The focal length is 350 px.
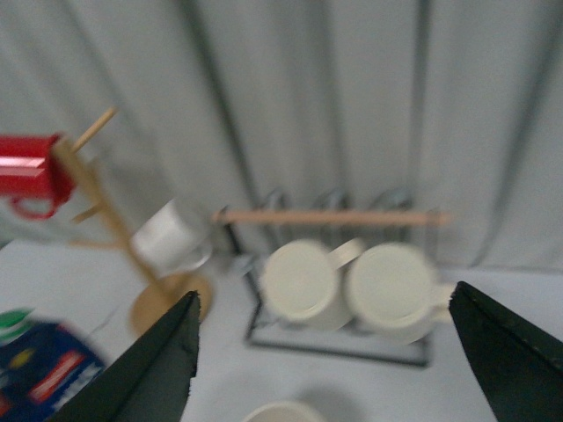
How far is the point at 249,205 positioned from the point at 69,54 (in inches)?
10.01

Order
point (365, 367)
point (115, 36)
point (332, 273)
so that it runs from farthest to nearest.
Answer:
point (365, 367) > point (115, 36) > point (332, 273)

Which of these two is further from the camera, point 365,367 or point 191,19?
point 365,367

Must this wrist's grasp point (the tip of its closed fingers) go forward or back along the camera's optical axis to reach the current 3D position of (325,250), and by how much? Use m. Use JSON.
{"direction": "forward", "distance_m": 0.212}

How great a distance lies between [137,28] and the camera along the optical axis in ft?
1.027

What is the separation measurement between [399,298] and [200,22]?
0.292 metres

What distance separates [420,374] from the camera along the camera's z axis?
377 millimetres

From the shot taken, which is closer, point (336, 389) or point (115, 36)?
point (115, 36)

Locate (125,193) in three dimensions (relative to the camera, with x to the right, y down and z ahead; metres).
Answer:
(-0.221, -0.030, 0.492)

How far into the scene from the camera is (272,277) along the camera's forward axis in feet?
1.048

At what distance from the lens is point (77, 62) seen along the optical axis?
0.366 m

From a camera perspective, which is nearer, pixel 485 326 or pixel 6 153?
pixel 485 326

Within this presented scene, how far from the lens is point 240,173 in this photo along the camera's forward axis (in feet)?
1.392

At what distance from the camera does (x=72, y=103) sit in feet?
1.336

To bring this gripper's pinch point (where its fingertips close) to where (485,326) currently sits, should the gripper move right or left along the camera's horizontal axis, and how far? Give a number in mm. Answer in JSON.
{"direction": "right", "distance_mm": 39}

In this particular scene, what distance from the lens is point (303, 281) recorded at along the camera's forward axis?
1.013ft

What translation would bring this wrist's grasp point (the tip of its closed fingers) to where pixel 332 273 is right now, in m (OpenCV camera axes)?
(0.036, 0.028, 0.202)

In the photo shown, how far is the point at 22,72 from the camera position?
393mm

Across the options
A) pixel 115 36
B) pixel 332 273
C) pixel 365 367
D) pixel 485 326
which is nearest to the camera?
pixel 485 326

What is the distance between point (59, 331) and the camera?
1.066ft

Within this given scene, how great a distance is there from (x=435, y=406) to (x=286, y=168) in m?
0.290

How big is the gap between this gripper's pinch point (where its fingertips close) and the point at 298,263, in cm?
21.6

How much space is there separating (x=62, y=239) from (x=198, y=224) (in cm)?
43.3

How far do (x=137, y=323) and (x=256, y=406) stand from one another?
0.711 feet

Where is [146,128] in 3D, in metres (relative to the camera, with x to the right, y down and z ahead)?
(-0.154, -0.098, 0.396)

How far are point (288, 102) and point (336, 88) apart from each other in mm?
45

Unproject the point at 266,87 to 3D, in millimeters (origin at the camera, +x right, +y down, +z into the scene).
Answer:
(-14, -116, 316)
